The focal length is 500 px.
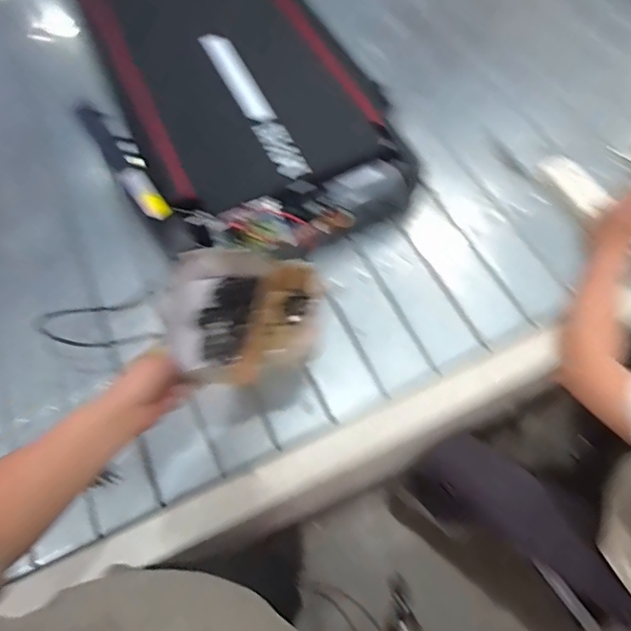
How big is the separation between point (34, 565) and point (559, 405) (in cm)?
139.4

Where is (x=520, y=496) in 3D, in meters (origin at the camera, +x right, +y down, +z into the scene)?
(0.609, 0.535, 1.471)

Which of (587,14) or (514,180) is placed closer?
(514,180)

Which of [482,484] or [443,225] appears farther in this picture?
[482,484]

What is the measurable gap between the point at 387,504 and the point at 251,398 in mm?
914

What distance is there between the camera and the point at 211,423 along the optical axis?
32.91 inches

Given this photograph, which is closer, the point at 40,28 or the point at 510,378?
the point at 510,378

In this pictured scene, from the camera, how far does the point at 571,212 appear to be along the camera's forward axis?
101.7 centimetres

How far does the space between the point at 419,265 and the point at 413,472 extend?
0.81 meters

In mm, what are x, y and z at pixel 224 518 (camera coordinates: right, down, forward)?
(-146, 324, 792)

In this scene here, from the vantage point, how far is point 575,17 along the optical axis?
1553 mm

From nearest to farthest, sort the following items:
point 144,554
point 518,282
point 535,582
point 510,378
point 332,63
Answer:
1. point 144,554
2. point 510,378
3. point 518,282
4. point 332,63
5. point 535,582

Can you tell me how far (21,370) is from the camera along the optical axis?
0.98 metres

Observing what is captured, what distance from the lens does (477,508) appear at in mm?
1503

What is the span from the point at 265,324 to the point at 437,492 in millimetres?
1096

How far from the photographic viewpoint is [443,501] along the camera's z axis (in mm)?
1533

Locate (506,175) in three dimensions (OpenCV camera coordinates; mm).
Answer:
(427, -313, 1110)

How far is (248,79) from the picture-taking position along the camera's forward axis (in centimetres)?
119.0

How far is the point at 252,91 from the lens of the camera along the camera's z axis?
1.17 metres

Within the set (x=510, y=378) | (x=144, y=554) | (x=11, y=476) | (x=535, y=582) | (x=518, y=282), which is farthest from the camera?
(x=535, y=582)

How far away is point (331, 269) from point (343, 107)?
15.95 inches

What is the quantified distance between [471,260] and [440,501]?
0.86 meters

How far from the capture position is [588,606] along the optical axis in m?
1.31
